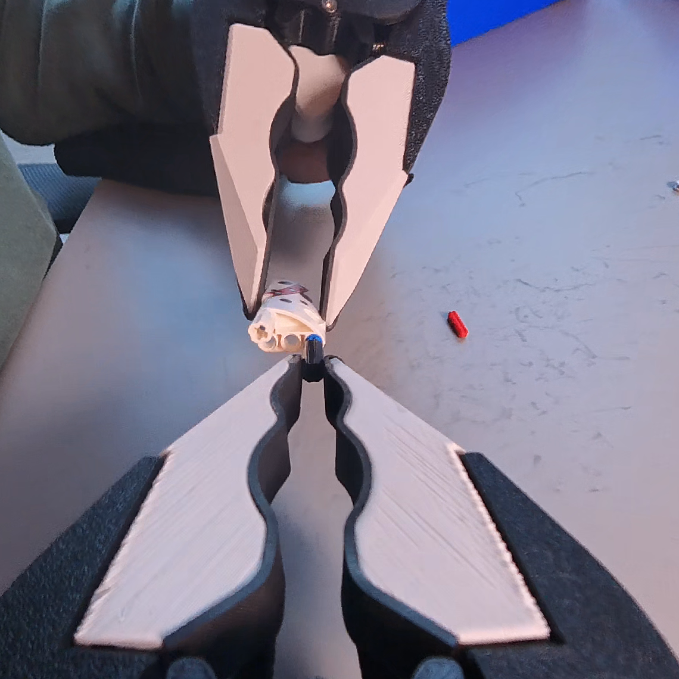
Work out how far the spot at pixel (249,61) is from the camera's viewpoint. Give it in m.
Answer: 0.188m
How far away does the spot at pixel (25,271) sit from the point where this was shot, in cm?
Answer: 25.1cm
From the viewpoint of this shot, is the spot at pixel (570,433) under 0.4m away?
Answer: Yes
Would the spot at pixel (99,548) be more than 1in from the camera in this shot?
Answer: Yes
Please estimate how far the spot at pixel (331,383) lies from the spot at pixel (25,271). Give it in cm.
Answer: 21.0cm
